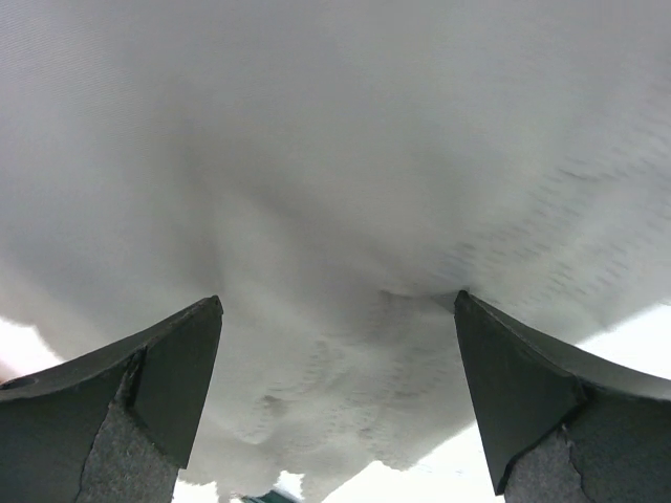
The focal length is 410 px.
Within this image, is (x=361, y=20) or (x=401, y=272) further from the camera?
(x=401, y=272)

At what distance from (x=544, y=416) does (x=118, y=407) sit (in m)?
0.09

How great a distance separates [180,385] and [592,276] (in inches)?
5.16

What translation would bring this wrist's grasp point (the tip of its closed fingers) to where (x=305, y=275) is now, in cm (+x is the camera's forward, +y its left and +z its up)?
(0.1, 1.1, 1.1)

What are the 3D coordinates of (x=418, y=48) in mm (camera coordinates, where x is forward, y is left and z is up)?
(110, -21, 55)

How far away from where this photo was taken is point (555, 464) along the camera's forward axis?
79 millimetres

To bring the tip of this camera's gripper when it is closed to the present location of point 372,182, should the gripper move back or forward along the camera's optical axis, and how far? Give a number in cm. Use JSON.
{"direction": "back", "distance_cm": 2.0}

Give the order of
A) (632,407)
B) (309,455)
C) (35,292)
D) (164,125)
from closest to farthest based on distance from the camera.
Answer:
(632,407) → (164,125) → (35,292) → (309,455)

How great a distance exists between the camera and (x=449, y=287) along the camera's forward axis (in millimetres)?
143

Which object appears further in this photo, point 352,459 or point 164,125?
point 352,459

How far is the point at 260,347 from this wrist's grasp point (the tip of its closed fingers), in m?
0.05

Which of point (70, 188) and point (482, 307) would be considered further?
point (70, 188)

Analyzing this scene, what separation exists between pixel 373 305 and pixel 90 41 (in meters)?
0.12

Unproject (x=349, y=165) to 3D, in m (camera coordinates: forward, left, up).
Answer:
(0.127, -0.002, 0.027)

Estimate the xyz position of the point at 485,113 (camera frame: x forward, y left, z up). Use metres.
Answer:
(0.115, -0.041, 0.039)

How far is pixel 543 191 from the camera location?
123 millimetres

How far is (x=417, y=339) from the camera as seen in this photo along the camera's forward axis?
0.533ft

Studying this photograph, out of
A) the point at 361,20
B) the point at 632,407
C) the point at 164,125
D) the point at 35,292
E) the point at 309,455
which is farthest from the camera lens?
the point at 309,455

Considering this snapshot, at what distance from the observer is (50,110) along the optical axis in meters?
0.13

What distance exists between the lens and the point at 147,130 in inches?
5.20

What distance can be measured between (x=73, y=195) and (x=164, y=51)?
0.07 m

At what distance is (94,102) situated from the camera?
0.13 meters

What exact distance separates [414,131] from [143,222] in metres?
0.10

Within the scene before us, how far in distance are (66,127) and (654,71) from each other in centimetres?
17.6

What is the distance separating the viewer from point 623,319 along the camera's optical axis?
13.9cm

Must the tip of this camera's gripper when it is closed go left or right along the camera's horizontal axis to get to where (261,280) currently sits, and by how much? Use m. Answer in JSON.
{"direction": "left", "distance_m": 0.029}

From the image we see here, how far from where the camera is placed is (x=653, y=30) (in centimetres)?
10.1
